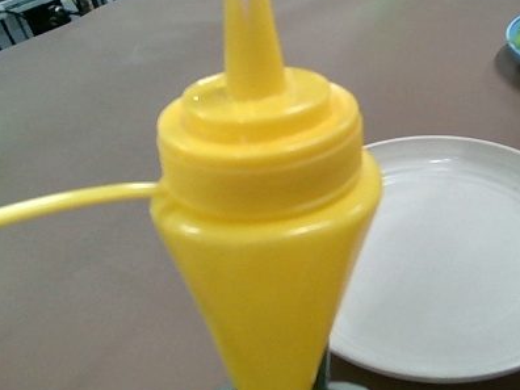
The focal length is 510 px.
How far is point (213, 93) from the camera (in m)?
0.093
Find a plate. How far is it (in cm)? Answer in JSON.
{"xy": [487, 261], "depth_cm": 30.3}
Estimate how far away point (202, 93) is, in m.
0.093
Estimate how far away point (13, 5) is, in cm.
129.5
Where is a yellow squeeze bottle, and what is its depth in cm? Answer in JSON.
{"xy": [267, 200], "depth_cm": 8.8}
